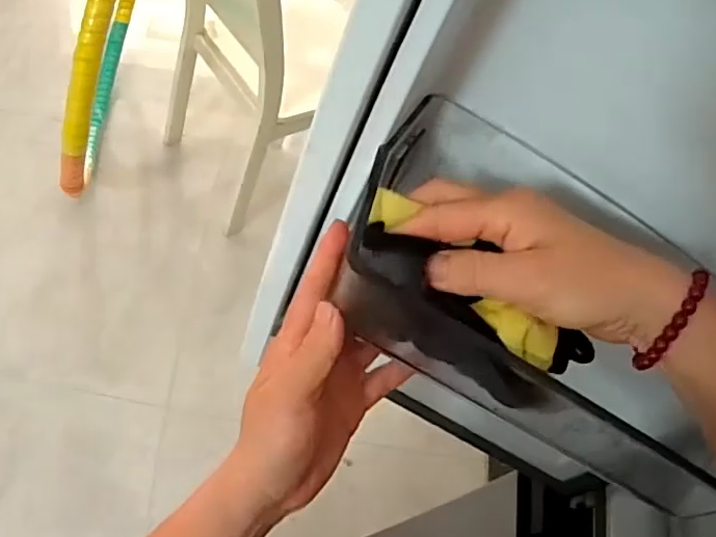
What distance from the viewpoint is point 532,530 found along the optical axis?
68.8cm

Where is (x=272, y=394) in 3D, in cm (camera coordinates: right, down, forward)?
(-4.5, 6.7, 33.3)

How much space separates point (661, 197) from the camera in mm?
361

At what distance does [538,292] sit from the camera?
0.945 ft

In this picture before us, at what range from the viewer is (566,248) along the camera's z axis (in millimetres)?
284

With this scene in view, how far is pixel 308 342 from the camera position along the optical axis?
0.34 metres

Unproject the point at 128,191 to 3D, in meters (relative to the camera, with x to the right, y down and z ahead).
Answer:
(-0.713, -0.254, 1.911)

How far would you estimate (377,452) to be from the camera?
4.807 feet

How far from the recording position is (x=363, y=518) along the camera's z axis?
1474 millimetres

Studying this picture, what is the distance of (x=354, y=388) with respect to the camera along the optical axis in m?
0.38

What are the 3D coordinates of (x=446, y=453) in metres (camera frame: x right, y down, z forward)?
(0.213, 0.435, 1.465)

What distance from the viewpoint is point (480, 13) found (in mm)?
321
